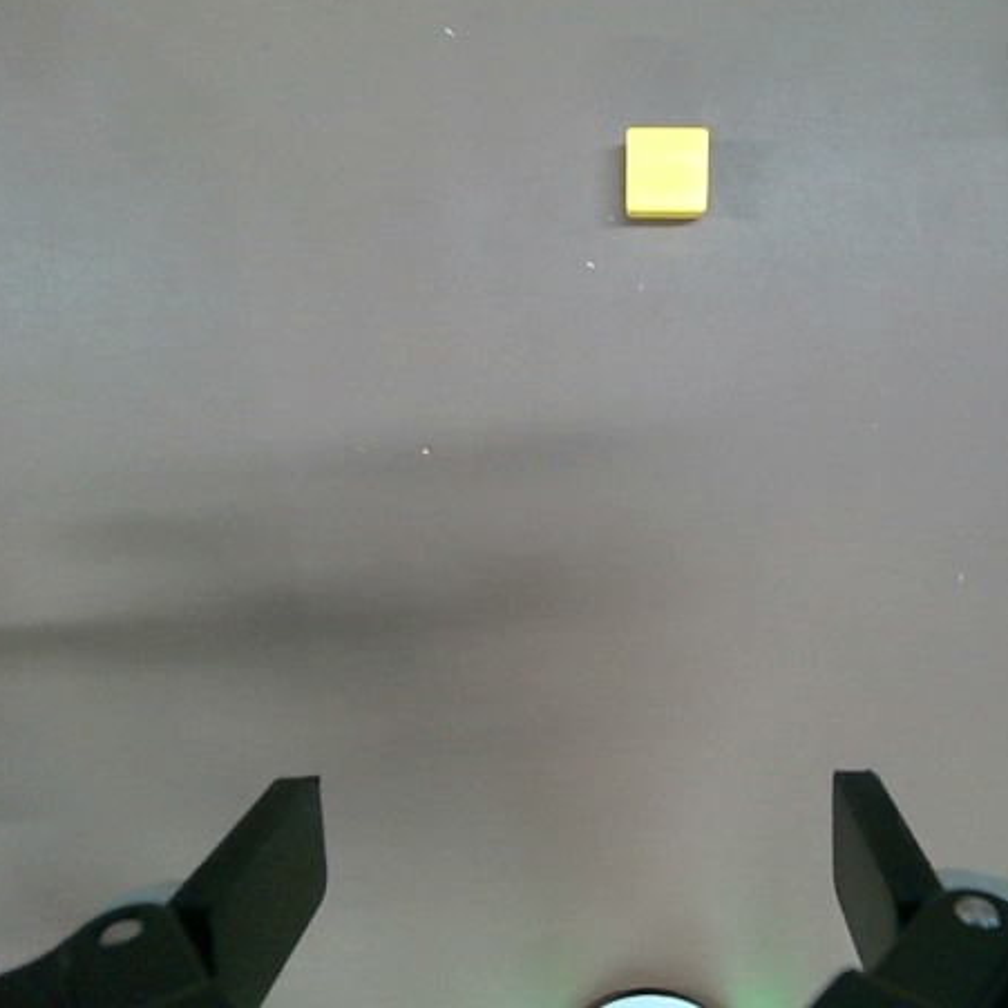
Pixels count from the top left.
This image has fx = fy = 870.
0.066 m of clearance, enough for the block? Format: JSON
=> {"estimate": true}
